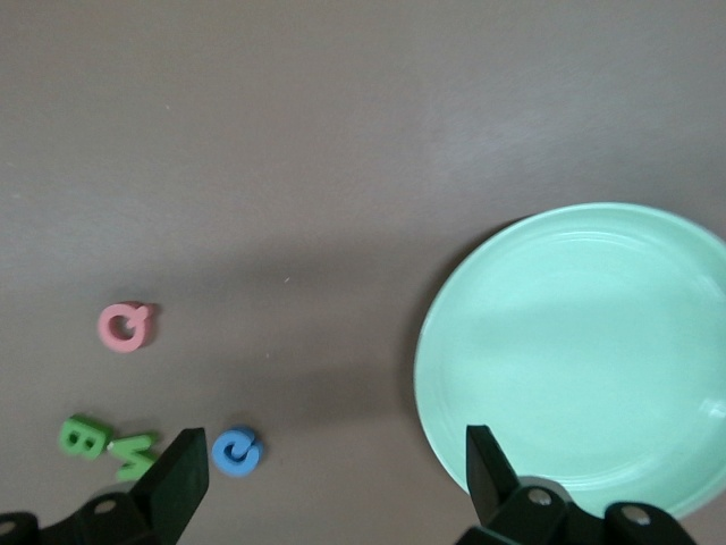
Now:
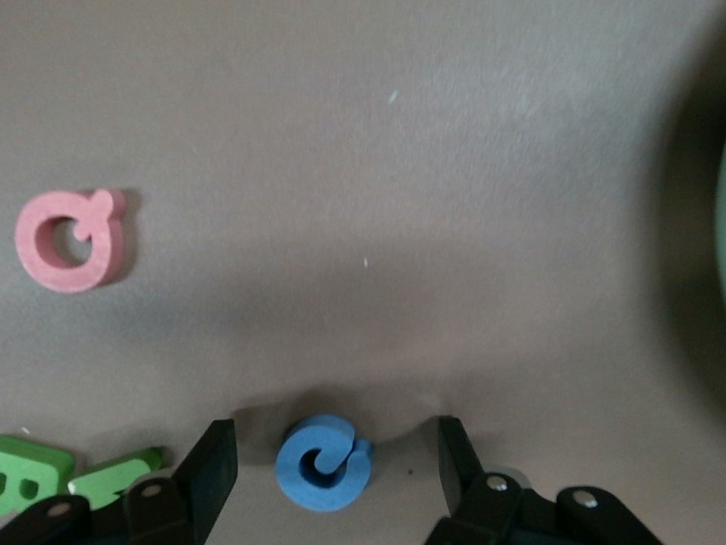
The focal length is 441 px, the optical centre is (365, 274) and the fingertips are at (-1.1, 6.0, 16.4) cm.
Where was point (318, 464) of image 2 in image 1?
[233, 452]
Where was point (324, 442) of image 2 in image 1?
[236, 441]
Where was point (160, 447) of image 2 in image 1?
[157, 431]
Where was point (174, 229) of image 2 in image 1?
[178, 325]
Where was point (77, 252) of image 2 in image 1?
[127, 331]
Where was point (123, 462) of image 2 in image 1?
[137, 436]
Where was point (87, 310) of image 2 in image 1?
[129, 360]
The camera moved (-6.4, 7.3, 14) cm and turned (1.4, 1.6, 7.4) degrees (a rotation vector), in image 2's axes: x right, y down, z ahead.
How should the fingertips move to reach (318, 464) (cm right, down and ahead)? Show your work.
Match in image 1: (233, 452)
Lens distortion: small
Corrected for the turn = (233, 452) rotated by (-1.4, -1.6, -7.4) degrees = (243, 483)
Disparity in x = 243 - 318 = -75 px
Pixels from centre = 243 - 365 = -122 px
Depth = (focal length × move right - pixels from centre × move ahead) / disparity = (441 × (-6.4) - (-122) × 14) / (-75) = (-2822.4 - (-1708)) / (-75) = -1114.4 / (-75) = 14.9 cm
Right of the camera = (x - centre x) × depth / focal length = (318 - 365) × 14.9 / 441 = -1.6 cm
Down from the camera = (y - centre y) × depth / focal length = (464 - 274) × 14.9 / 441 = 6.4 cm
Offset = (right, down, depth) - fingertips = (-1.6, 6.4, 14.9) - (-1.1, 6.0, 16.4) = (-0.5, 0.4, -1.5) cm
Is that point where the fingertips would close? yes
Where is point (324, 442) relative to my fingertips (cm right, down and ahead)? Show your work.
Match in image 1: (236, 441)
Lens distortion: small
Corrected for the turn = (236, 441) rotated by (-1.4, -1.6, -7.4) degrees = (245, 471)
Disparity in x = 245 - 324 = -79 px
Pixels from centre = 245 - 365 = -120 px
Depth = (focal length × move right - pixels from centre × move ahead) / disparity = (441 × (-6.4) - (-120) × 14) / (-79) = (-2822.4 - (-1680)) / (-79) = -1142.4 / (-79) = 14.5 cm
Right of the camera = (x - centre x) × depth / focal length = (324 - 365) × 14.5 / 441 = -1.3 cm
Down from the camera = (y - centre y) × depth / focal length = (442 - 274) × 14.5 / 441 = 5.5 cm
Offset = (right, down, depth) - fingertips = (-1.3, 5.5, 14.5) - (-1.1, 6.0, 16.4) = (-0.2, -0.5, -1.9) cm
Is that point where the fingertips would close? yes
